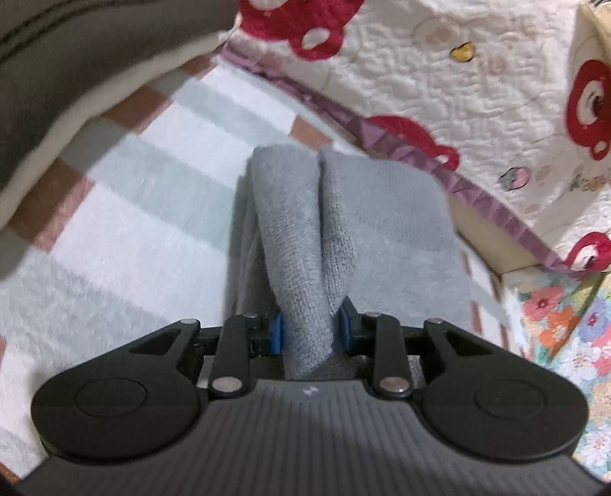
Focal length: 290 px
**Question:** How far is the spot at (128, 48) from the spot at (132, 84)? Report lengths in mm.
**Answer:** about 52 mm

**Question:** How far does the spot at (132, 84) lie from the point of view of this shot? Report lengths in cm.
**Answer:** about 16.0 cm

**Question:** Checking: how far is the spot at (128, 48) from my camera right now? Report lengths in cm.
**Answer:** about 11.4 cm

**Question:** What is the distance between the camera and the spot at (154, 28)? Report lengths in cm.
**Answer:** about 12.5 cm

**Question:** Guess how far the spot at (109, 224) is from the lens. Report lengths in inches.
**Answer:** about 5.9 in

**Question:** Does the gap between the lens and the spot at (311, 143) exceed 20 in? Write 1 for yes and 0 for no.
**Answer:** 0

